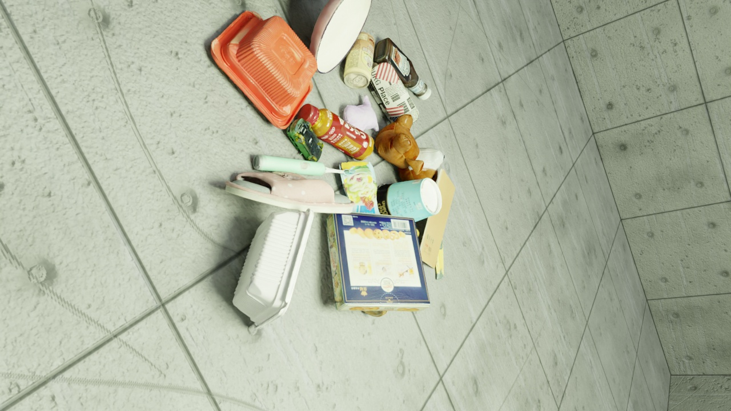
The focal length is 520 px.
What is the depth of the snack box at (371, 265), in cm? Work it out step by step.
Edges: (330, 266), (423, 266)
Actual span: about 17.4 cm
Span in the image = 423 - 330 = 93 px
Depth = focal length * actual span / span in the image = 520 * 17.4 / 93 = 97.3 cm
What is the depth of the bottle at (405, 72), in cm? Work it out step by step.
Edges: (376, 44), (429, 96)
Actual span: about 18.4 cm
Span in the image = sqrt((429 - 376)^2 + (96 - 44)^2) = 74 px
Depth = focal length * actual span / span in the image = 520 * 18.4 / 74 = 129.3 cm
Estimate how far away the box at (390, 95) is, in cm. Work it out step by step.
Edges: (376, 63), (413, 122)
Actual span: about 15.8 cm
Span in the image = sqrt((413 - 376)^2 + (122 - 63)^2) = 70 px
Depth = focal length * actual span / span in the image = 520 * 15.8 / 70 = 117.4 cm
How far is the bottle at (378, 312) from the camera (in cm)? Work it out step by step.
Edges: (417, 229), (366, 314)
Actual span: about 20.2 cm
Span in the image = sqrt((417 - 366)^2 + (314 - 229)^2) = 99 px
Depth = focal length * actual span / span in the image = 520 * 20.2 / 99 = 106.1 cm
